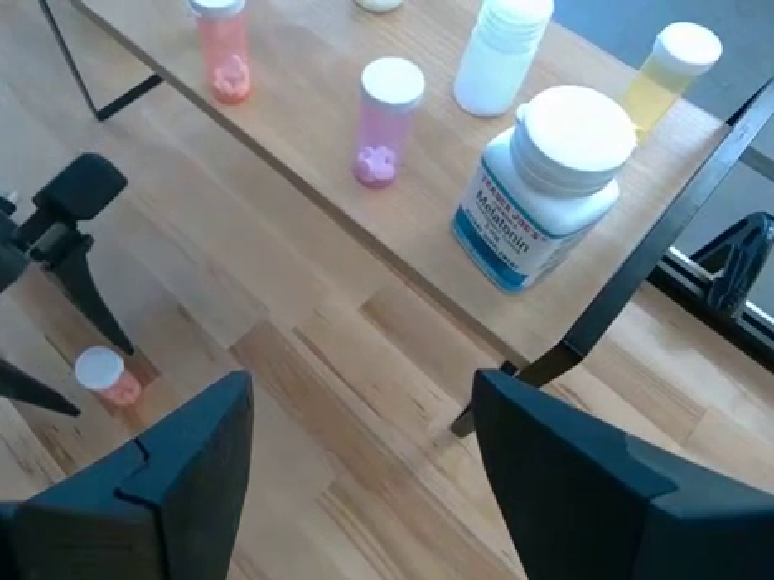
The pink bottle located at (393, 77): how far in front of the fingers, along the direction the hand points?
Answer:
Around 14.6 cm forward.
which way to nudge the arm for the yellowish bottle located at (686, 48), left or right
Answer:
The answer is right.
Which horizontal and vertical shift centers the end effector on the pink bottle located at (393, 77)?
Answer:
Move the gripper 2.0 cm to the right and 6.4 cm up.
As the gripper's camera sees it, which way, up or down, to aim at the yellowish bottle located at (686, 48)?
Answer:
Up, toward the yellowish bottle located at (686, 48).
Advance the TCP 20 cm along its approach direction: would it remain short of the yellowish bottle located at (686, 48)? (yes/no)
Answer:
no
